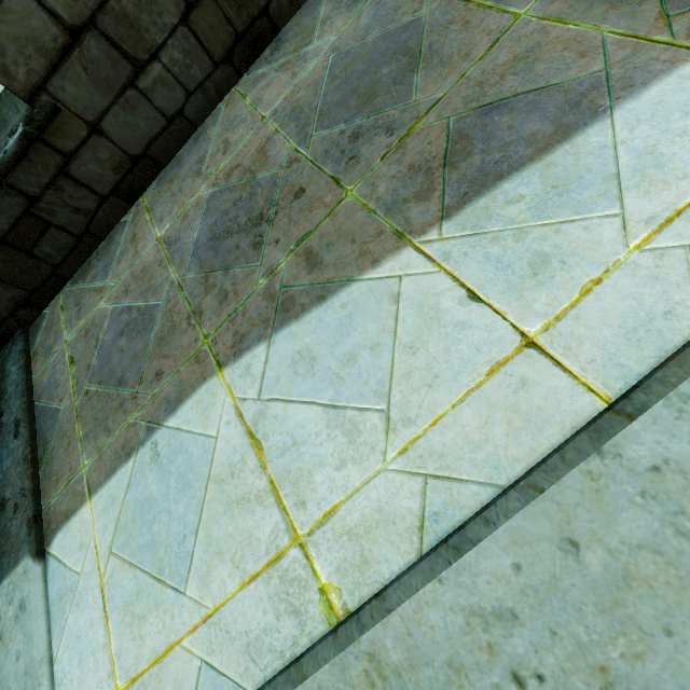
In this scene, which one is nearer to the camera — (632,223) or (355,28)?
(632,223)

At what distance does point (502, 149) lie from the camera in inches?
59.5

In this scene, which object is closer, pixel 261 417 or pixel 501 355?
pixel 501 355

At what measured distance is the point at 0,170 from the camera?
2.42 meters

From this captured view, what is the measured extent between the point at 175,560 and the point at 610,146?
8.40 ft

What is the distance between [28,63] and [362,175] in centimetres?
231

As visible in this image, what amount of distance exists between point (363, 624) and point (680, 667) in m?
0.79

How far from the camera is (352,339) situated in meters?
1.57

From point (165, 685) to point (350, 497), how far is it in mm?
1162

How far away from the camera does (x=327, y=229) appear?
6.09ft

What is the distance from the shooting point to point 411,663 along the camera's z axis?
3.35 ft

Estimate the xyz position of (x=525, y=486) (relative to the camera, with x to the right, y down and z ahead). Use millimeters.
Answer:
(540, 424, 1032)

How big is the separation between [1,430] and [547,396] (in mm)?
3805

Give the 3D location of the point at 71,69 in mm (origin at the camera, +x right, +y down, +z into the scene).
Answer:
(-1830, -1845, 2311)

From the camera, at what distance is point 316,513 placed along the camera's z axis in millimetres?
1391

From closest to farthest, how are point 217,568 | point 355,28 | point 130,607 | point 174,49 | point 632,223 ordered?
1. point 632,223
2. point 217,568
3. point 130,607
4. point 355,28
5. point 174,49

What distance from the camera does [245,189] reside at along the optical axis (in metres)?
2.32

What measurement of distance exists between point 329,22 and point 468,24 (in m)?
1.18

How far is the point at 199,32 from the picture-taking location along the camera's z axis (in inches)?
99.7

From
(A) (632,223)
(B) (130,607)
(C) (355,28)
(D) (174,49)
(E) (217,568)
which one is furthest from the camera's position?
(D) (174,49)

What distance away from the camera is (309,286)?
179 centimetres

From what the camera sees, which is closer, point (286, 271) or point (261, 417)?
point (261, 417)

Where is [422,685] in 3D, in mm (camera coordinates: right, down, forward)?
(222, 981, 995)
